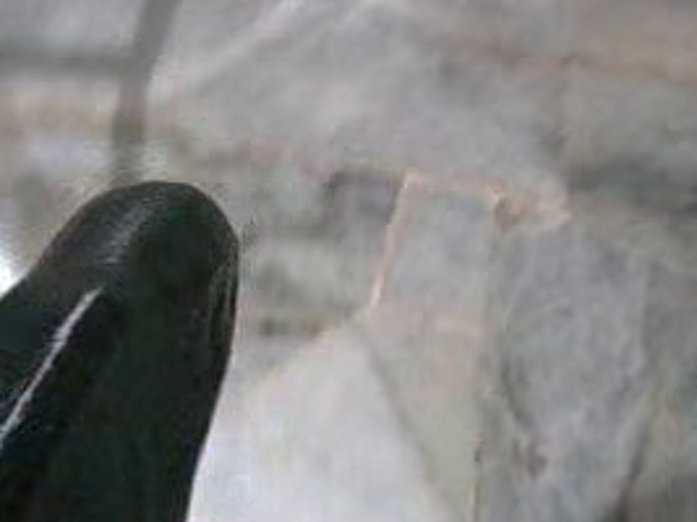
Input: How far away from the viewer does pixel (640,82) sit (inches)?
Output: 25.9 in
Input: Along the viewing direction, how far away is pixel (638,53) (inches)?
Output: 26.0 in
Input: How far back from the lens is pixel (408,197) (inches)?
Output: 27.5 in
